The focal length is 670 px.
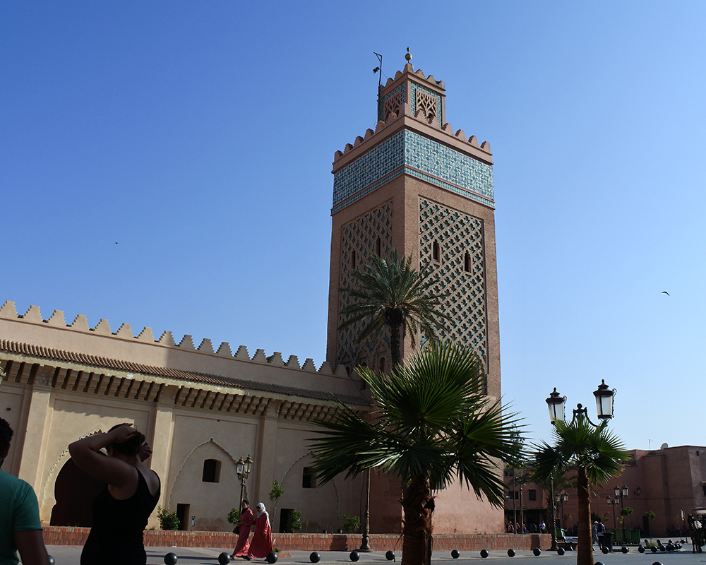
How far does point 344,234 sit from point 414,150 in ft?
13.6

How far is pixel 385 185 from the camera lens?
23328mm

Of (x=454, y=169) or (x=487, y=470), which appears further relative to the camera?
(x=454, y=169)

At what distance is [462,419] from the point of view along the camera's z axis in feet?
24.8

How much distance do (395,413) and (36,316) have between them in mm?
12388

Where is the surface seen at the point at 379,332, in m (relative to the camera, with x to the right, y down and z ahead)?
(0.80, 1.53, 20.19)

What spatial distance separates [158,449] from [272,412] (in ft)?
11.9

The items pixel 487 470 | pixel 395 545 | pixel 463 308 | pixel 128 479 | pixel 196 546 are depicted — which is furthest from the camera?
pixel 463 308

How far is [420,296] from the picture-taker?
65.0 ft

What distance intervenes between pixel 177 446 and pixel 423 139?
13412 mm

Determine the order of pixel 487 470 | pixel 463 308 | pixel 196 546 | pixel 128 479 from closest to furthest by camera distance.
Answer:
pixel 128 479, pixel 487 470, pixel 196 546, pixel 463 308

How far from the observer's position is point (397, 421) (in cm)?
764

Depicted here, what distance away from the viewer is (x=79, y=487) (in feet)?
66.4

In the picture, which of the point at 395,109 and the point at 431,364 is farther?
the point at 395,109

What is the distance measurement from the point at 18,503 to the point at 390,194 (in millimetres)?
21094

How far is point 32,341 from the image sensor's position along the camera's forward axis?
16.4m

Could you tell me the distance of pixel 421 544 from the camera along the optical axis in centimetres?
668

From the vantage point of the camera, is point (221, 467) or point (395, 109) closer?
point (221, 467)

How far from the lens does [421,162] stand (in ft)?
76.6

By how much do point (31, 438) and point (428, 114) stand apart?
17.3 metres

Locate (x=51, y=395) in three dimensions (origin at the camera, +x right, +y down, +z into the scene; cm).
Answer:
(-719, 268, 1589)

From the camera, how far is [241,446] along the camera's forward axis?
739 inches

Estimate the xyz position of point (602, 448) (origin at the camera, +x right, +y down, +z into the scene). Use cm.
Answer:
(395, 262, 1056)
